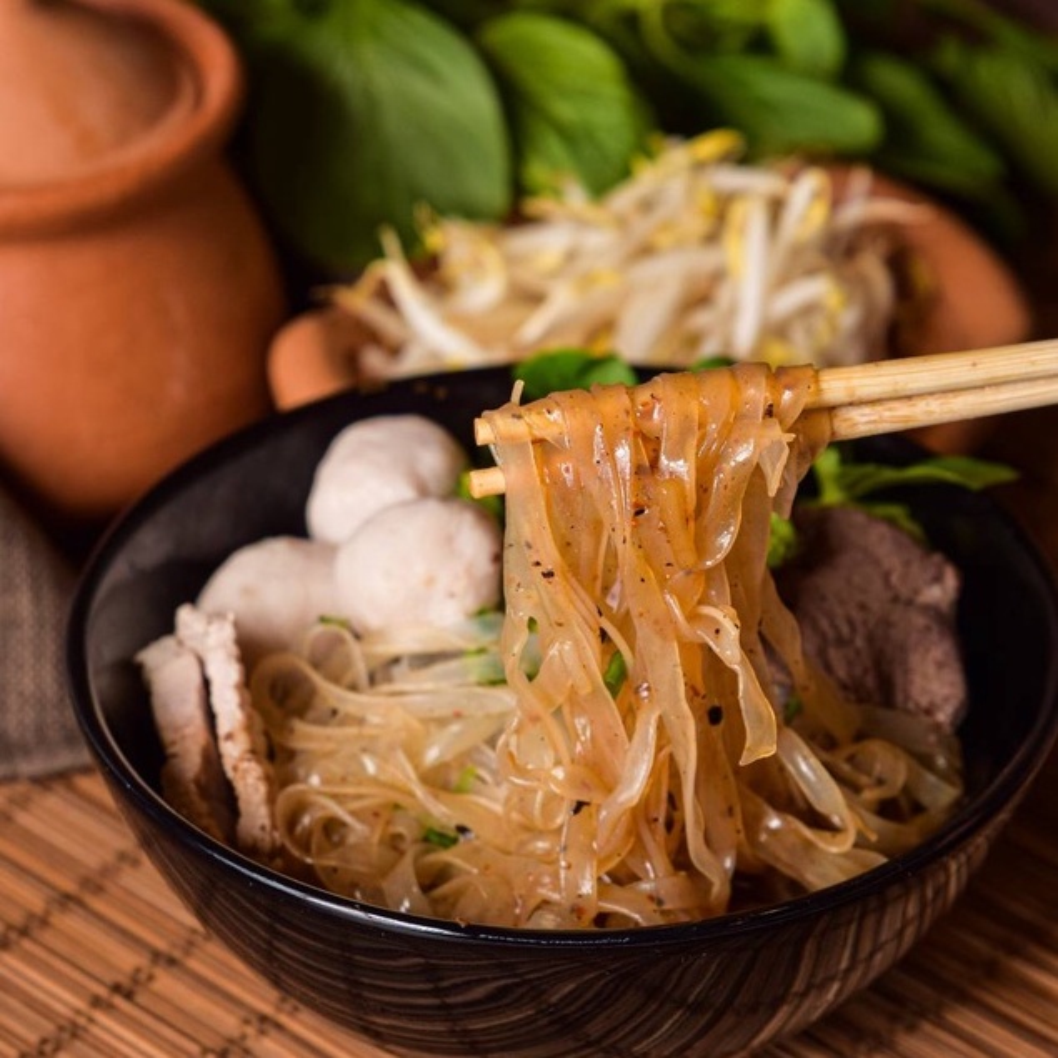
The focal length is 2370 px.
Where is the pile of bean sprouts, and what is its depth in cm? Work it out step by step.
Pixel: (647, 272)
Edges: (337, 302), (892, 247)
Apparent span = sqrt((892 - 337)^2 + (302 - 247)^2) = 558 px
Actual span ≈ 13.6 cm
Distance from the camera = focal length * actual span / apparent span = 2370 * 13.6 / 558 = 57.8 cm
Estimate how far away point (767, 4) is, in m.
0.646
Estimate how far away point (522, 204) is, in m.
0.617
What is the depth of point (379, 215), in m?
0.594
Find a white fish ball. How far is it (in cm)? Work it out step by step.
Pixel: (420, 565)
Edges: (339, 590), (502, 540)
Apparent span = sqrt((502 - 339)^2 + (590 - 540)^2) = 170 px
Actual span ≈ 3.1 cm
Distance from the camera = focal length * actual span / apparent span = 2370 * 3.1 / 170 = 43.2 cm
